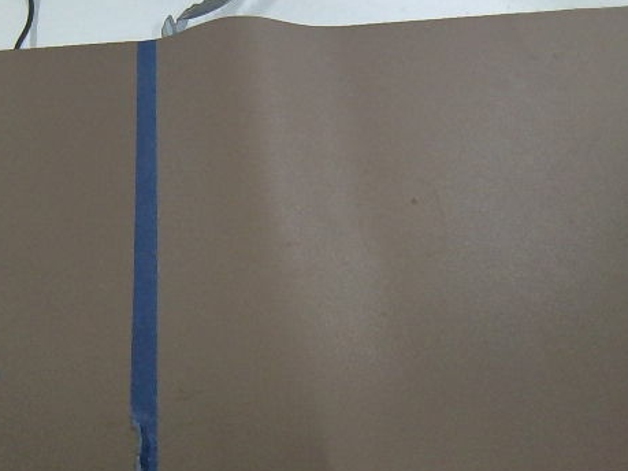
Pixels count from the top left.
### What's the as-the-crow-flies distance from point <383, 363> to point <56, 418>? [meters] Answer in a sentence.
As the crow flies, point <383, 363> to point <56, 418> is 0.126 m.

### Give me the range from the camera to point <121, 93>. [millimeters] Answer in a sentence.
Point <121, 93> lies at roughly 320 mm from the camera.

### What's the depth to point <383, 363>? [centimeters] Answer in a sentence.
Seen from the camera, point <383, 363> lies at a depth of 25.2 cm.

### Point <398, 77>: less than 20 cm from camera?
no

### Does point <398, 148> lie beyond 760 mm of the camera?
no

